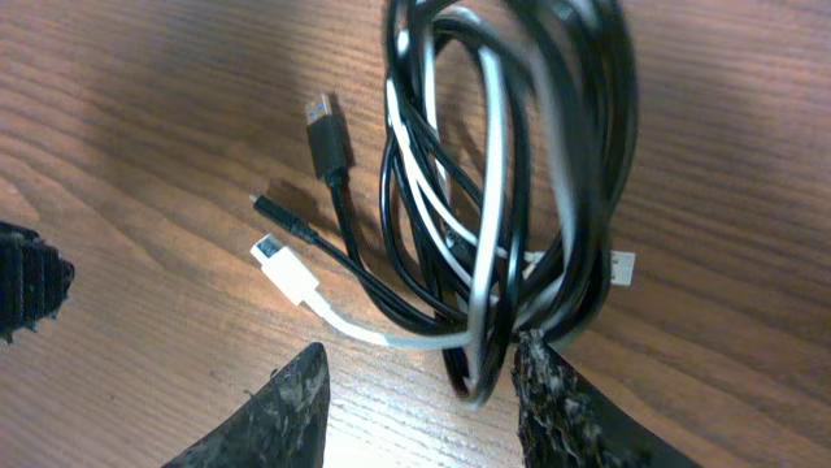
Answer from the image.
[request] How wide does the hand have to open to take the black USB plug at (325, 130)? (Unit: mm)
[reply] About 15 millimeters, judging by the image.
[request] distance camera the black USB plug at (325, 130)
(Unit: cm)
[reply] The black USB plug at (325, 130) sits about 19.0 centimeters away.
